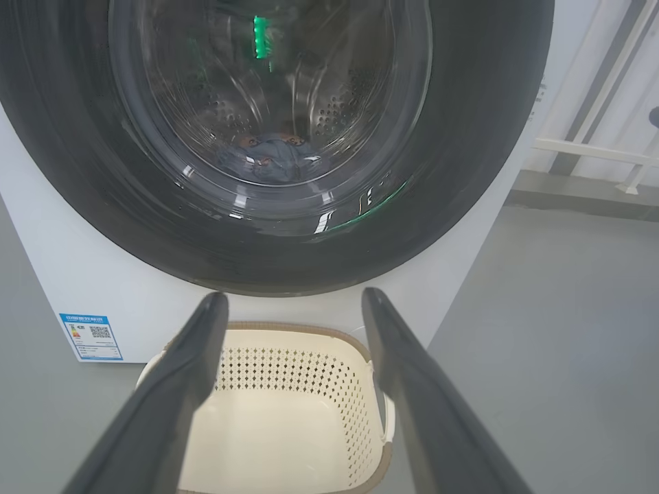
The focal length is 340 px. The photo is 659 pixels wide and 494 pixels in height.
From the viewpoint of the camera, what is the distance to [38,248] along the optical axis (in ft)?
1.230

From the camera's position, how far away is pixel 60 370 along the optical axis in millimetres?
504

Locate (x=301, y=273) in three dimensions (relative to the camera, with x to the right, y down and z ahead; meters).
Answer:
(-0.033, 0.032, 0.403)

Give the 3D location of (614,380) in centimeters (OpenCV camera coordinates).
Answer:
(55.7, 26.2, 68.0)

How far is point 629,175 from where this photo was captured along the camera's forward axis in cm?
132.6

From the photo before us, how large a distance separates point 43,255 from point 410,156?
0.451 metres

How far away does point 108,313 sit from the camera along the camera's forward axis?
0.449 m

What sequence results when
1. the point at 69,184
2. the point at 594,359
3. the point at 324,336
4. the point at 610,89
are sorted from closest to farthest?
the point at 69,184, the point at 324,336, the point at 594,359, the point at 610,89

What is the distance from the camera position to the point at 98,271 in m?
0.406

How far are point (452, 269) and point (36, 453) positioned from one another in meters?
0.613

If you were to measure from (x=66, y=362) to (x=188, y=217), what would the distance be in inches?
15.20

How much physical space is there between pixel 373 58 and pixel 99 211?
0.317 meters

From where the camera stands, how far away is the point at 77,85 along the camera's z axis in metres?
0.277

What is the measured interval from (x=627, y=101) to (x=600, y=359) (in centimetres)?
96.4

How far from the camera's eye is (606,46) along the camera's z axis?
1095 millimetres

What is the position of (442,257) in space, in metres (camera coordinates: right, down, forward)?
(0.152, 0.014, 0.465)

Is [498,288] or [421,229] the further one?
[498,288]

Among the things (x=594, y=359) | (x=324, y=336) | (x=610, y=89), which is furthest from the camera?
(x=610, y=89)

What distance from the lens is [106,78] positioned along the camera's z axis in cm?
28.7

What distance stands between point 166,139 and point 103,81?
7.6cm

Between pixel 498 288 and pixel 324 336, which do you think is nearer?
pixel 324 336

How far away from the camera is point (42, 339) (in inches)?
21.24

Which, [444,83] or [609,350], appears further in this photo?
[609,350]
